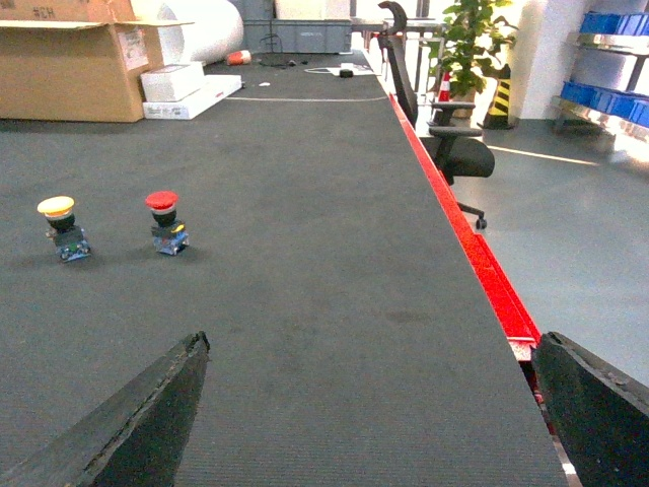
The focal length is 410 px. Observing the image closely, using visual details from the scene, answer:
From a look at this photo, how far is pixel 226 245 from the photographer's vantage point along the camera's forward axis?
1.900 ft

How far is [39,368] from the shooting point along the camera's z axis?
381 millimetres

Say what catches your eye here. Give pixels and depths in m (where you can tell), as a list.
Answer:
- steel rack (614,43)
- office chair (456,152)
- red edge strip (477,255): 0.568 m

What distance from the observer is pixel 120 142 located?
39.50 inches

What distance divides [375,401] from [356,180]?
530mm

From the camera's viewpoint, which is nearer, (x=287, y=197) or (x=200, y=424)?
(x=200, y=424)

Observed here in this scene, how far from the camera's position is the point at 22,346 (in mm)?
406

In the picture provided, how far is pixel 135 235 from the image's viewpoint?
23.53 inches

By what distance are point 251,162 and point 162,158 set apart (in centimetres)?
20.2

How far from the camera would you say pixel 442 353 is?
0.402 meters

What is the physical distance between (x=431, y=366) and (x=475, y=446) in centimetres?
8.3

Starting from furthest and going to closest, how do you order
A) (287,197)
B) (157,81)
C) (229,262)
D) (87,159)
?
(157,81), (87,159), (287,197), (229,262)

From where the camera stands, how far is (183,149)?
0.963 meters

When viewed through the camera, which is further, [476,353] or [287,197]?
[287,197]

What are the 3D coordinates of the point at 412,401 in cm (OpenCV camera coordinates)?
(7.0, 12.9, 35.4)

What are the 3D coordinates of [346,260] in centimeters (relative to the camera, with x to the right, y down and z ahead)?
(2.0, 1.0, 54.9)

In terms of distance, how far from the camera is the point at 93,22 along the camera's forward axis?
3.278 feet

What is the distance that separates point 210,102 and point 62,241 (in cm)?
96.0
